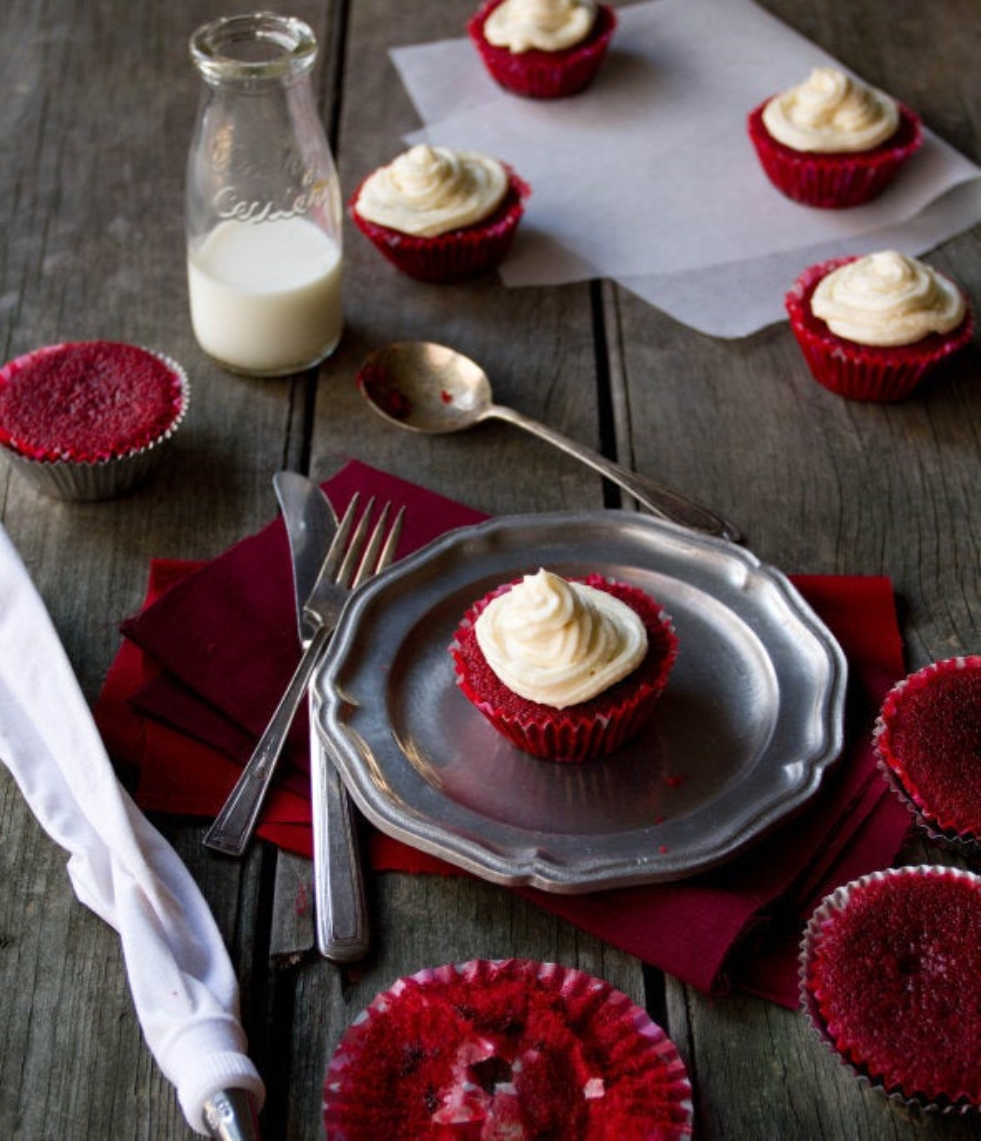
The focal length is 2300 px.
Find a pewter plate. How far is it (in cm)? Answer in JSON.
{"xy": [616, 800], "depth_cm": 72.2}
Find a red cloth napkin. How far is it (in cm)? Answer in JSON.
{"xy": [255, 649], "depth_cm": 77.8}
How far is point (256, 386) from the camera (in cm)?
90.8
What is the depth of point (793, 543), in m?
0.837
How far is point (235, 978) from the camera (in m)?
0.672
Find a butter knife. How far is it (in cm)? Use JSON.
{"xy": [323, 769], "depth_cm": 72.5}
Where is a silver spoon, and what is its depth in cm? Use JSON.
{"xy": [471, 401], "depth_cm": 89.1}
